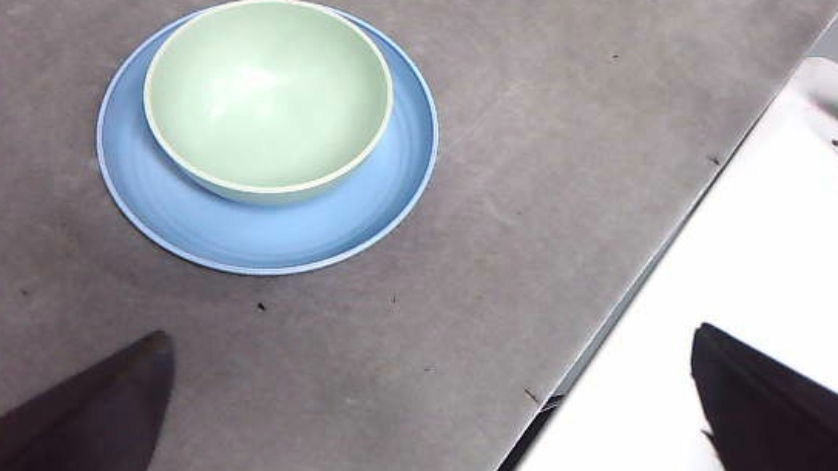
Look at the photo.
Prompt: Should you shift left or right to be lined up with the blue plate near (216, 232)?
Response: For the blue plate near (216, 232), it's left.

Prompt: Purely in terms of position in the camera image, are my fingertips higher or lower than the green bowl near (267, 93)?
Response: The fingertips are lower in the camera image.

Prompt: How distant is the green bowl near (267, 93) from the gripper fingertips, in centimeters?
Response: Looks like 37 centimeters.

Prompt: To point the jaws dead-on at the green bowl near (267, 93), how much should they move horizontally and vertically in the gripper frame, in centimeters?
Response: In gripper coordinates, pointing the fingers straight at the green bowl near (267, 93) calls for a shift of 11 centimeters to the left and 4 centimeters down.

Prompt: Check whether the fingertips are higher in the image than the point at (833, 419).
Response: Yes.

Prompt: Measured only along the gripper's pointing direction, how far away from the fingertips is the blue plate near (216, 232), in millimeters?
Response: Something like 262 millimeters.

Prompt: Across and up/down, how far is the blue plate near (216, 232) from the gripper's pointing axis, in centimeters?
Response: It's 13 centimeters to the left and 10 centimeters down.

